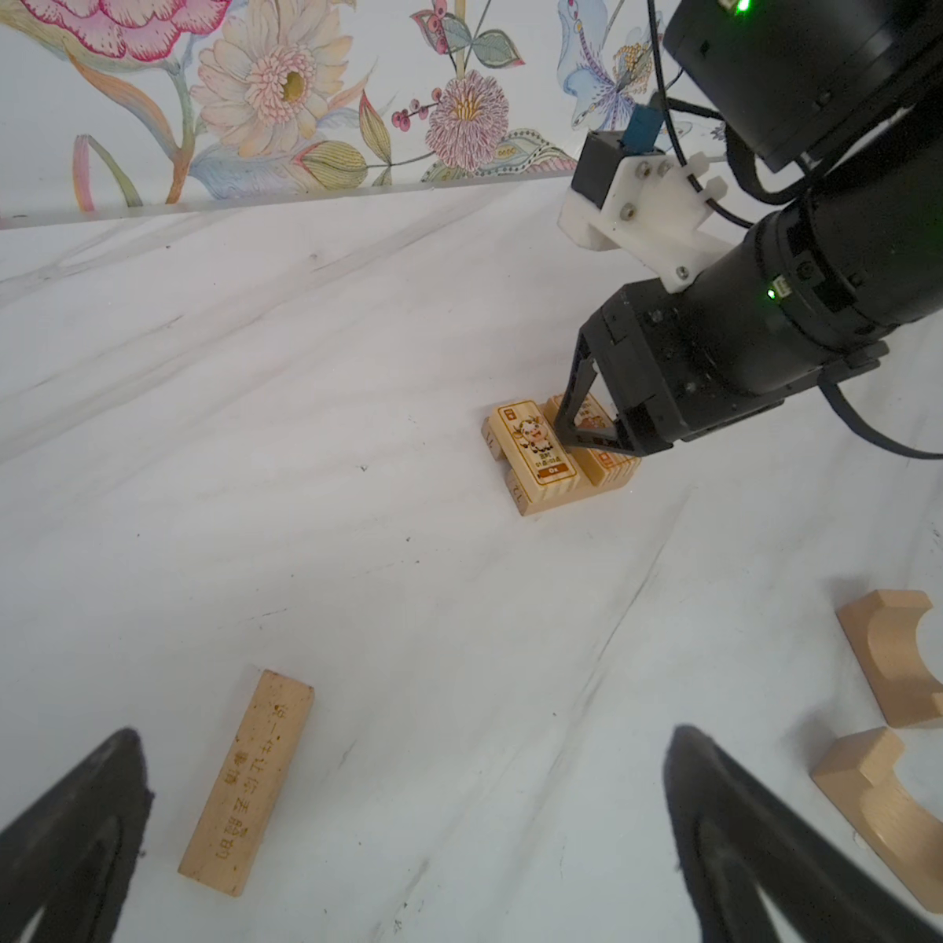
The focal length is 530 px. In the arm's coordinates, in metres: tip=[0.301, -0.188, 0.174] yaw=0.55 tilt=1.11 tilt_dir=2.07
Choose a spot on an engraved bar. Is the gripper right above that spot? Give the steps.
Engraved bar: pixel (248, 783)
Where the gripper would land: (364, 835)
Gap right in the picture ~ -0.049 m
Gap up in the picture ~ 0.016 m
Picture right, in the arm's axes = (cos(yaw), sin(yaw)) = (cos(0.55), sin(0.55)) = (0.853, 0.523)
Picture up, in the arm's axes = (-sin(yaw), cos(yaw)) = (-0.523, 0.853)
Move = gap right * picture right + gap up * picture up = -0.049 * (0.853, 0.523) + 0.016 * (-0.523, 0.853) = (-0.050, -0.012) m
Goal = tip + move = (0.301, -0.188) + (-0.050, -0.012) = (0.251, -0.200) m
Length of the move = sqrt((-0.050)**2 + (-0.012)**2) = 0.051 m
Lined up (within 0.02 m)? 0.051 >= 0.02, so no
